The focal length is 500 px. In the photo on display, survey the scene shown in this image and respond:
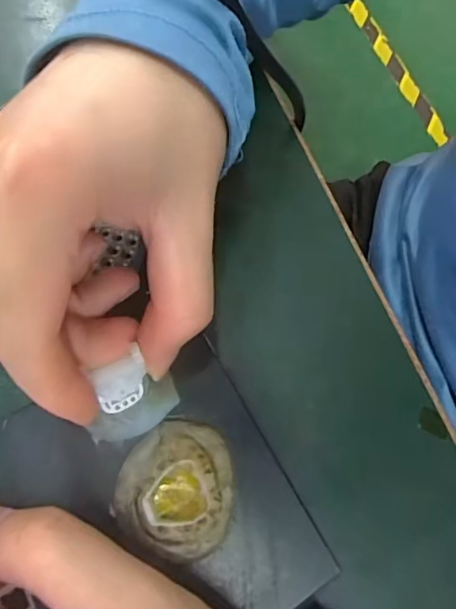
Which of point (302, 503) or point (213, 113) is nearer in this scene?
point (213, 113)

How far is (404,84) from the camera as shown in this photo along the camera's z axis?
126.3 centimetres

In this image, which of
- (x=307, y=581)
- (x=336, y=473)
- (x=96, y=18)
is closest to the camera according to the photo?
(x=96, y=18)

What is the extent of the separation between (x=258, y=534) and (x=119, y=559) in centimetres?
5.5

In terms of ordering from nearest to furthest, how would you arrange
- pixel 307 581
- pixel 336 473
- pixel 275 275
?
pixel 307 581 < pixel 336 473 < pixel 275 275

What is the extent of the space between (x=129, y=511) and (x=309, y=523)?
64mm

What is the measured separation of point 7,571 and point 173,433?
63 mm

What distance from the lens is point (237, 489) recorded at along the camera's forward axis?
19.2 centimetres

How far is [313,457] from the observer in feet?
0.694

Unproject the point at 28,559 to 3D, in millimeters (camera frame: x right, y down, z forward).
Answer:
(-55, 68, 147)

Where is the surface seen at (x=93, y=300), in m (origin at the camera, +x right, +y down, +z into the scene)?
(-0.047, -0.002, 0.174)

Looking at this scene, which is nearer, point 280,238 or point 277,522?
point 277,522

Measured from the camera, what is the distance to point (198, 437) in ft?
0.622

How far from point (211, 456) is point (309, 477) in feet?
0.140

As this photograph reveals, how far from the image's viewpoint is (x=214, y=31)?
0.145 metres

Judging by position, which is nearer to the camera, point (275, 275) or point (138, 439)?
point (138, 439)

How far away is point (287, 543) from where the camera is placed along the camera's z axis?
0.620 ft

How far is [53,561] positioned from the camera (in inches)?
5.75

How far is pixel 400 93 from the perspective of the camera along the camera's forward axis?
125.9 cm

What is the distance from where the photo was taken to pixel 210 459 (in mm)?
185

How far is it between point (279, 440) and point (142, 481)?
2.24 inches

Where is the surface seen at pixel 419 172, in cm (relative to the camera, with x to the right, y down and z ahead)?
(15.4, -10.8, 39.1)

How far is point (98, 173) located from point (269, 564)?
145mm
